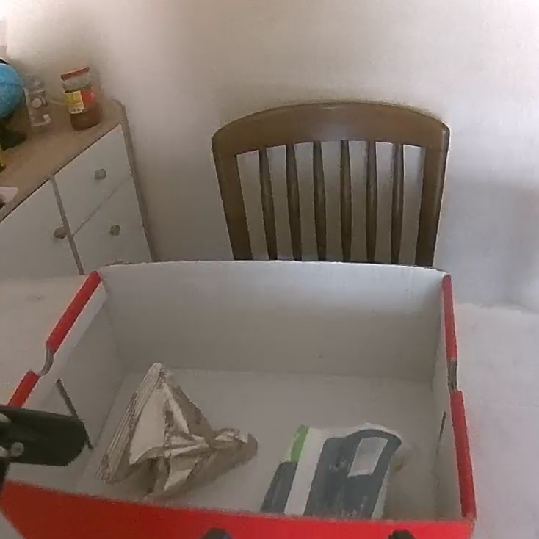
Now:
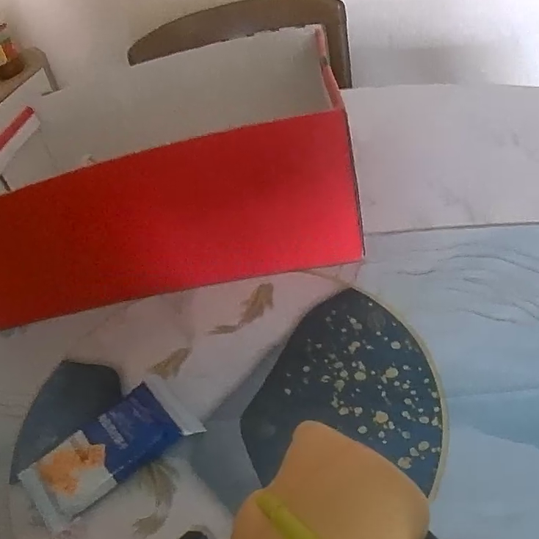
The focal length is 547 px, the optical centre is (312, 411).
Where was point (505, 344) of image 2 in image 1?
out of view
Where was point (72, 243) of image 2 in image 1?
out of view
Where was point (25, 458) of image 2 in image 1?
out of view
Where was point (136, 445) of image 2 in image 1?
out of view
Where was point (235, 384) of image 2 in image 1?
out of view
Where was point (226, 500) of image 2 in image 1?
out of view
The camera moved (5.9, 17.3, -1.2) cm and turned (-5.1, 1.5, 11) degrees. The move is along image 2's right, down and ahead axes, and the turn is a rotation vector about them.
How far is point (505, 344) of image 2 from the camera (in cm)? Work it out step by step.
Same point in image 1: out of view, so can't triangulate
Estimated depth: about 28.3 cm
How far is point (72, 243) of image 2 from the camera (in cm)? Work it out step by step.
Same point in image 1: out of view, so can't triangulate
Estimated depth: about 30.6 cm
